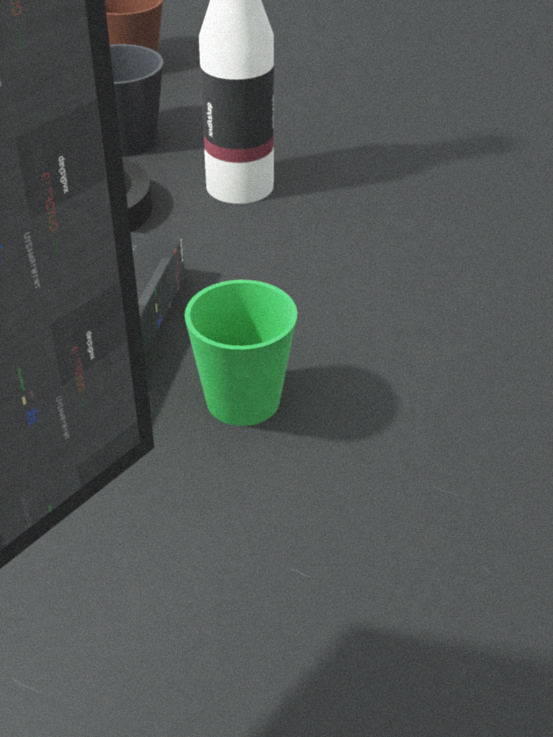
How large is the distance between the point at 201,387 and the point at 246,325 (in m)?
0.055

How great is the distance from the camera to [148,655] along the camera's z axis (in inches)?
20.58

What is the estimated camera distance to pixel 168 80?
1.043 meters

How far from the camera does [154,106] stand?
902 mm

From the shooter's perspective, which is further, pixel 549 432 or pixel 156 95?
pixel 156 95

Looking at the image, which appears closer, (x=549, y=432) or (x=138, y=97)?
(x=549, y=432)

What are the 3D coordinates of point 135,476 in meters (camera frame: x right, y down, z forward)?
(-0.089, 0.068, 0.619)

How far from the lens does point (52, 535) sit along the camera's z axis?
58.3 centimetres

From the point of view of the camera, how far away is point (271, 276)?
0.779 meters

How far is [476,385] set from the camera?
684mm

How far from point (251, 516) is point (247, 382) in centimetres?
8.4

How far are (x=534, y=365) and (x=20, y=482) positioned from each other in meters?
0.417

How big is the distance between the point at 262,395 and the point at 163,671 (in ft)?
0.628

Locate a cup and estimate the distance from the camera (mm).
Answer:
(246,369), 610 mm

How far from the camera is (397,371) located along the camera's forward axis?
69.4 cm

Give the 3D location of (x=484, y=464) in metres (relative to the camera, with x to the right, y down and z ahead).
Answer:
(0.133, 0.061, 0.628)

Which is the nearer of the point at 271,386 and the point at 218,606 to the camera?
the point at 218,606

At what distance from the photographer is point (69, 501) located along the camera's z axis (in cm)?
43.6
